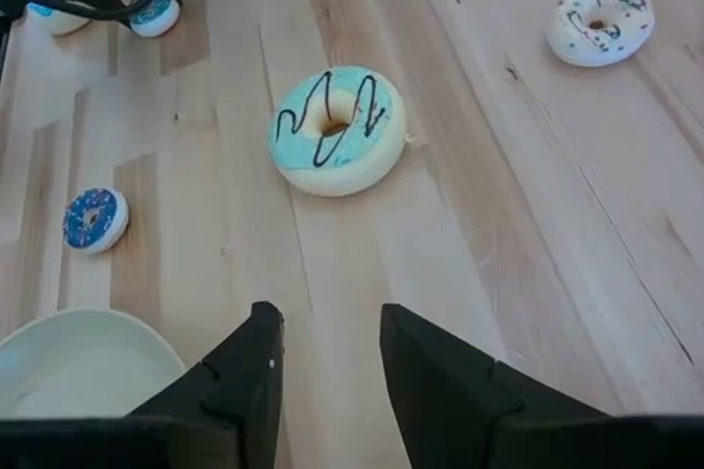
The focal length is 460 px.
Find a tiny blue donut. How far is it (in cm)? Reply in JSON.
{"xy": [95, 224], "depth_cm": 30.7}
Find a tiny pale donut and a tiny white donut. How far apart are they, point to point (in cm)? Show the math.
Tiny pale donut: pixel (338, 120), depth ≈ 27.4 cm
Tiny white donut: pixel (601, 27), depth ≈ 24.4 cm
Gap in the image plane ≈ 14.6 cm
Depth gap = 27.4 − 24.4 = 3.0 cm
Total distance = √(gap in the image plane² + depth gap²) = √(14.6² + 3.0²) = 14.9 cm
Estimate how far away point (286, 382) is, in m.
0.238
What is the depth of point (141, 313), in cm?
28.6
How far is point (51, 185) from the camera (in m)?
0.365
